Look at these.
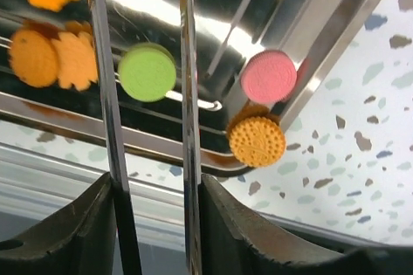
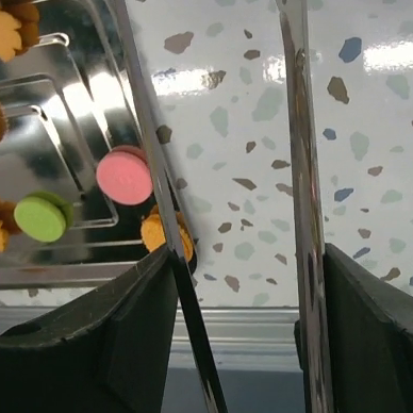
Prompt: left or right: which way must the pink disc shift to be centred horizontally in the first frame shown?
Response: Left.

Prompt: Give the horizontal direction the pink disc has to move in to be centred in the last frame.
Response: Right.

